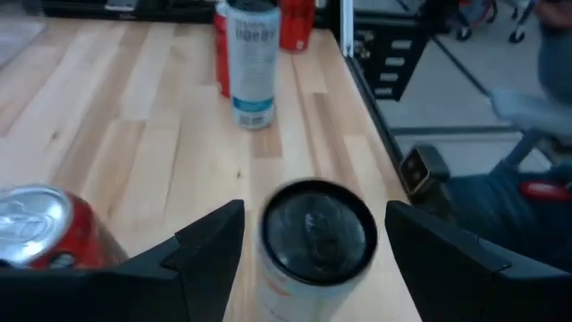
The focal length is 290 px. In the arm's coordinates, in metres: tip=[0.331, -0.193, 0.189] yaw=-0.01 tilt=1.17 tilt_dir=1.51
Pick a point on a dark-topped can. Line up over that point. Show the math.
Dark-topped can: at (318, 234)
Spot straight below the gripper: (305, 249)
Error right in the picture ≈ 0.006 m
Error up in the picture ≈ 0.007 m
Picture right, in the arm's axes = (cos(yaw), sin(yaw)) = (cos(-0.01), sin(-0.01)) = (1.000, -0.010)
Picture up, in the arm's axes = (-sin(yaw), cos(yaw)) = (0.010, 1.000)
Move = error right × picture right + error up × picture up = 0.006 × (1.000, -0.010) + 0.007 × (0.010, 1.000) = (0.006, 0.007) m
Goal = tip + move = (0.331, -0.193) + (0.006, 0.007) = (0.337, -0.186) m
Length of the move = √(0.006² + 0.007²) = 0.009 m
Already lined up (within 0.02 m)? 0.009 < 0.02, so yes
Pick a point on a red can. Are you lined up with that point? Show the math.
Red can: at (37, 227)
Spot straight below the gripper: (305, 249)
Error right in the picture ≈ -0.138 m
Error up in the picture ≈ 0.021 m
Picture right, in the arm's axes = (cos(yaw), sin(yaw)) = (cos(-0.01), sin(-0.01)) = (1.000, -0.010)
Picture up, in the arm's axes = (-sin(yaw), cos(yaw)) = (0.010, 1.000)
Move = error right × picture right + error up × picture up = -0.138 × (1.000, -0.010) + 0.021 × (0.010, 1.000) = (-0.138, 0.022) m
Goal = tip + move = (0.331, -0.193) + (-0.138, 0.022) = (0.193, -0.171) m
Length of the move = √((-0.138)² + 0.022²) = 0.140 m
Lined up (within 0.02 m)? 0.140 ≥ 0.02, so no
